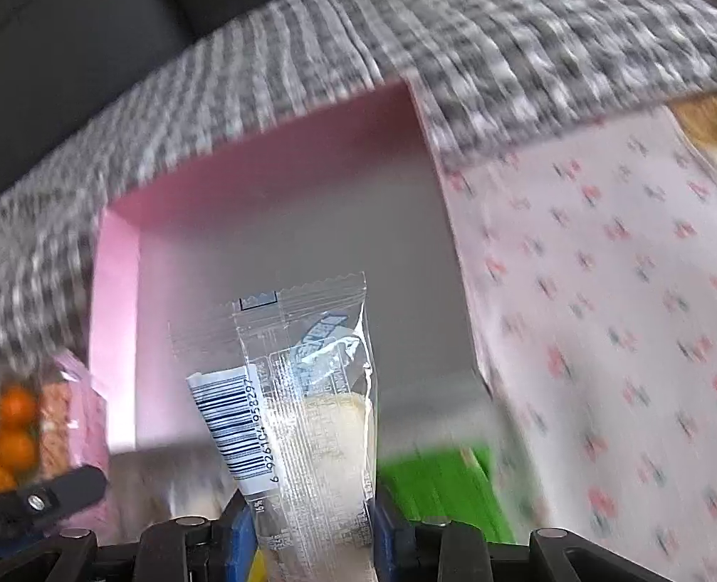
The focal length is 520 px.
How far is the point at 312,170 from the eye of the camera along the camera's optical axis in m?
0.357

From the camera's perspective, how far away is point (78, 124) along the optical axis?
79.0cm

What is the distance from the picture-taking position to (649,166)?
0.321 metres

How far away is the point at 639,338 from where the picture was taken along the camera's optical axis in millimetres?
253

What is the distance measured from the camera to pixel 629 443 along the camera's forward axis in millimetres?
221

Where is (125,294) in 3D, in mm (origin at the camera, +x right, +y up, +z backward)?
(-179, 1, -384)

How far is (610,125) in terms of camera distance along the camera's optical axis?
34.0 cm

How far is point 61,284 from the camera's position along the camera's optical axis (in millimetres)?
437

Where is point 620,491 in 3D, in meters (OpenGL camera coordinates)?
(0.122, -0.086, -0.209)

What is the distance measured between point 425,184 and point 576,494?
0.200 metres

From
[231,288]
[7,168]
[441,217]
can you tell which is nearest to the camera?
[441,217]

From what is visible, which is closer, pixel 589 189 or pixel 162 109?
pixel 589 189

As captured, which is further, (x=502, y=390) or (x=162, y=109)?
(x=162, y=109)

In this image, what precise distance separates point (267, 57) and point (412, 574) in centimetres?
57.1

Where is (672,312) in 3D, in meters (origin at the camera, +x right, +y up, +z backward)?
(0.170, -0.006, -0.253)

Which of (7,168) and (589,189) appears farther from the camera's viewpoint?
(7,168)

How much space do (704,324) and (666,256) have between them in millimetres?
50

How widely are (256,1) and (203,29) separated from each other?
4.12 inches

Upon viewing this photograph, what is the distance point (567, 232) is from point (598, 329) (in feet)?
0.247

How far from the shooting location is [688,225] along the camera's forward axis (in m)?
0.280

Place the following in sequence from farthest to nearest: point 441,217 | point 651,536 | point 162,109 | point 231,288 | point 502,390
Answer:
point 162,109
point 231,288
point 441,217
point 502,390
point 651,536

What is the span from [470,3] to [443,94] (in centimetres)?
15.2

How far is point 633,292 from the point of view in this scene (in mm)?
271
